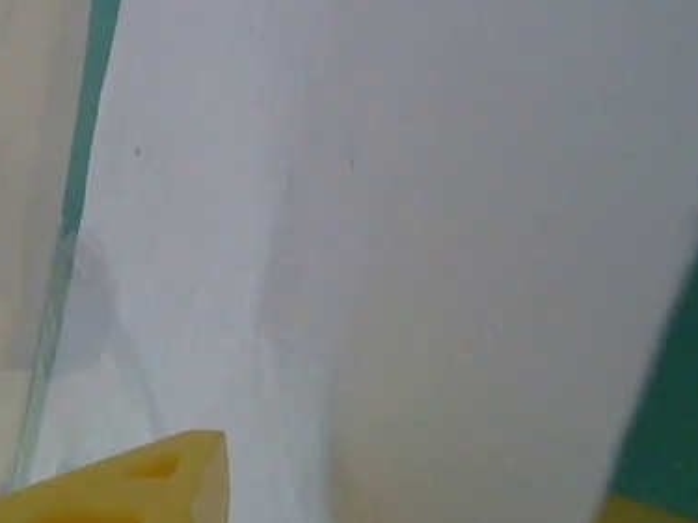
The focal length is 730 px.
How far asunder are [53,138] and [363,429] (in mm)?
171

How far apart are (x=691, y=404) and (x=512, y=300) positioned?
28 mm

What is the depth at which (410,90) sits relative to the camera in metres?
0.130

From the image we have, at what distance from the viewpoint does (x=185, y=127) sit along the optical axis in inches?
7.29

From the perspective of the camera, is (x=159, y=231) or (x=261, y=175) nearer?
(x=261, y=175)

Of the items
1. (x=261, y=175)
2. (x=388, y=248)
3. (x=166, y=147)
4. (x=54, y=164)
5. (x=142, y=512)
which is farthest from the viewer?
(x=54, y=164)

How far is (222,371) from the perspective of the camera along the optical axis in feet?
0.581

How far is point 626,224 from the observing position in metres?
0.104

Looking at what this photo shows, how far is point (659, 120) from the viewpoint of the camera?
0.328 ft

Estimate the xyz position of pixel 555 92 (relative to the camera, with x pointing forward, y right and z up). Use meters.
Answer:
(0.111, 0.031, 0.026)

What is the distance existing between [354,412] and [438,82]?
63mm

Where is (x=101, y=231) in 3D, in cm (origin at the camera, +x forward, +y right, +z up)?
(22.3, -7.7, 0.9)

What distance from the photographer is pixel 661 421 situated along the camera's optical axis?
10.3cm

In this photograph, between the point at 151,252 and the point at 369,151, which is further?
the point at 151,252

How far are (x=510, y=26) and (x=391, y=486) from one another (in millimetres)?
82

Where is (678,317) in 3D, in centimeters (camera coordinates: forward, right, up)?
(10.1, 4.4, -0.7)

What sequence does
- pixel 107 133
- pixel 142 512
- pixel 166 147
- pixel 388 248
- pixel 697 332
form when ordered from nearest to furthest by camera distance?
1. pixel 142 512
2. pixel 697 332
3. pixel 388 248
4. pixel 166 147
5. pixel 107 133

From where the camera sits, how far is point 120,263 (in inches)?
8.42

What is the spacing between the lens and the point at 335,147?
144mm

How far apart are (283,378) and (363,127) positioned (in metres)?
0.057

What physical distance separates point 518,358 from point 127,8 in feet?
0.513

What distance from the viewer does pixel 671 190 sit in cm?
10.0
